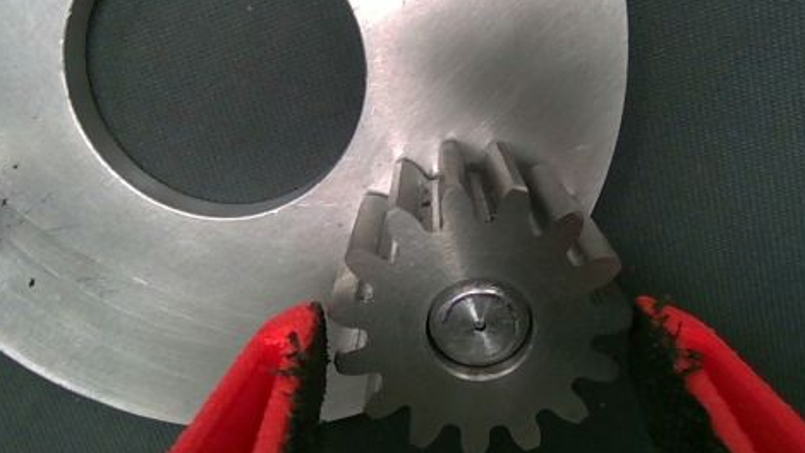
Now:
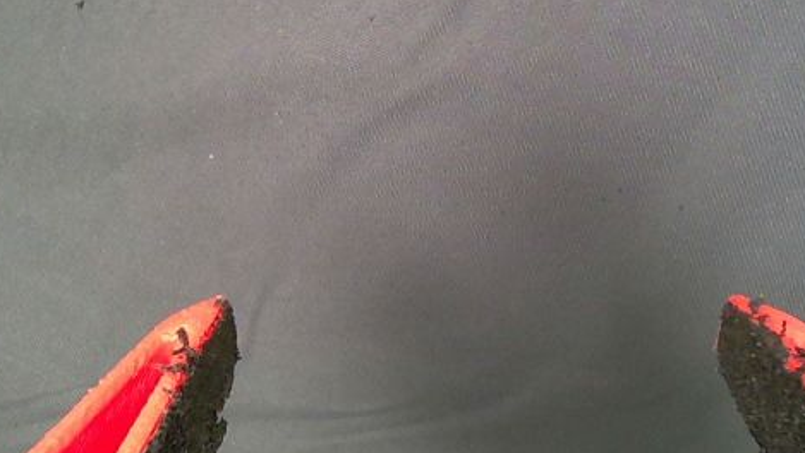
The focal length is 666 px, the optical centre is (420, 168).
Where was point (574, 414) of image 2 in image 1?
out of view
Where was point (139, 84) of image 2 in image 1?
out of view
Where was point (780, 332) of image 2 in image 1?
on the gripper
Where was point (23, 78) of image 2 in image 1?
out of view
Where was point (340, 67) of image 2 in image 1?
out of view
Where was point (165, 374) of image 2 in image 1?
on the gripper
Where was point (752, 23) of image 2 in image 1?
out of view
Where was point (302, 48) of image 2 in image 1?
out of view
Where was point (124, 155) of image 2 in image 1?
out of view
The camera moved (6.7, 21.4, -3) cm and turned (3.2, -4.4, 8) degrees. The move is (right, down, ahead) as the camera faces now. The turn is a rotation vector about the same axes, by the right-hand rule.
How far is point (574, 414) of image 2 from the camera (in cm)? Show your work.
In image 1: out of view, so can't triangulate
Depth ≈ 20.2 cm
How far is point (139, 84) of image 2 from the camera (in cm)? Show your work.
In image 1: out of view, so can't triangulate
Depth ≈ 18.8 cm
